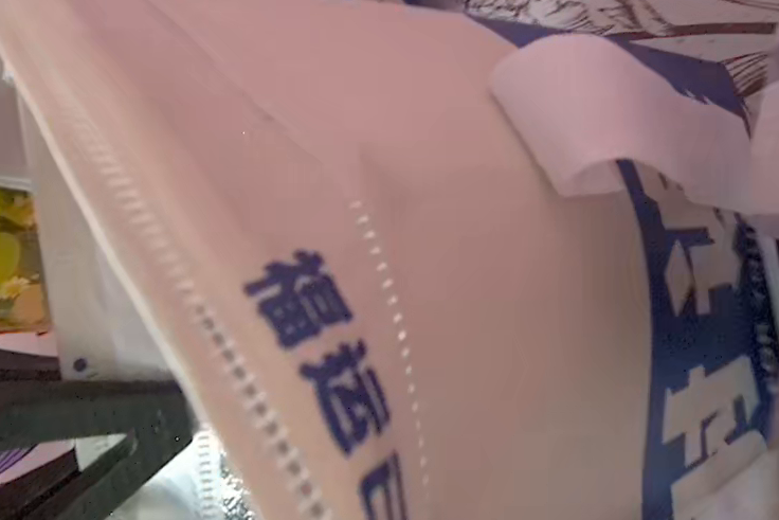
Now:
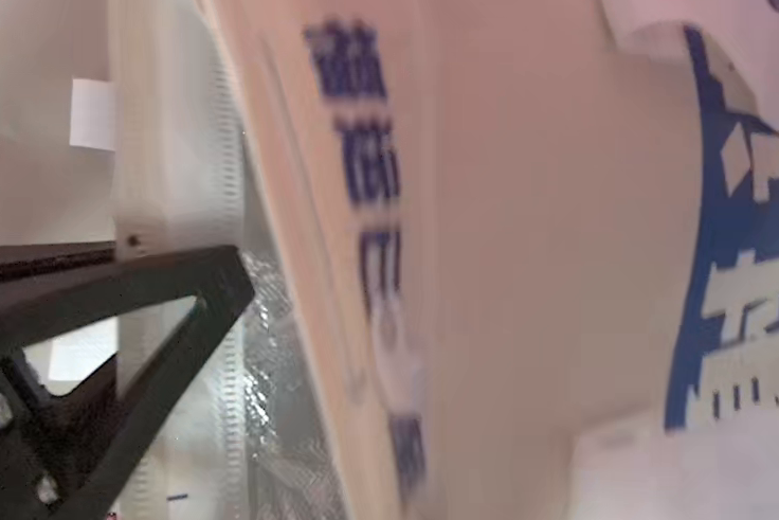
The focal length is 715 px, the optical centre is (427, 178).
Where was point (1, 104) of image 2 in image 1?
out of view
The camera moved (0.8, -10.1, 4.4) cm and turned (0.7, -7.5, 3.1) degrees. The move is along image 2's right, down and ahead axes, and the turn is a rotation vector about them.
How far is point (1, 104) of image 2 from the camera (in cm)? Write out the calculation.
In image 1: out of view, so can't triangulate
Depth ≈ 29.7 cm
